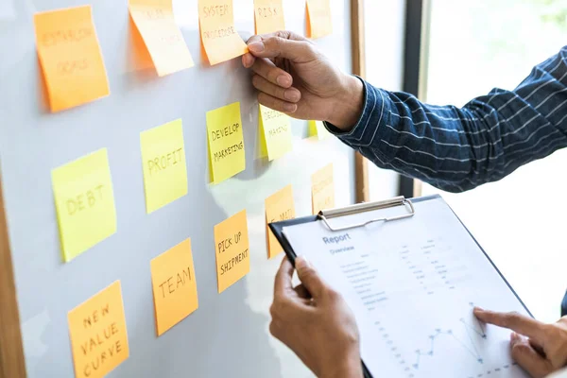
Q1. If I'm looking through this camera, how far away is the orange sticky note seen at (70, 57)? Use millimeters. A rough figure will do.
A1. 731

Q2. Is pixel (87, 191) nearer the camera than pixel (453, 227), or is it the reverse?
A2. pixel (87, 191)

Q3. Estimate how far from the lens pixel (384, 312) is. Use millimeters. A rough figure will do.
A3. 883

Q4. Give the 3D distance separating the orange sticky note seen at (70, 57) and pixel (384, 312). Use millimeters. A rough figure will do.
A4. 365

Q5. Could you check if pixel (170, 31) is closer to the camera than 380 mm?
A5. No.

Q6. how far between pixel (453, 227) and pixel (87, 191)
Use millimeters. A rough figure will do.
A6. 393

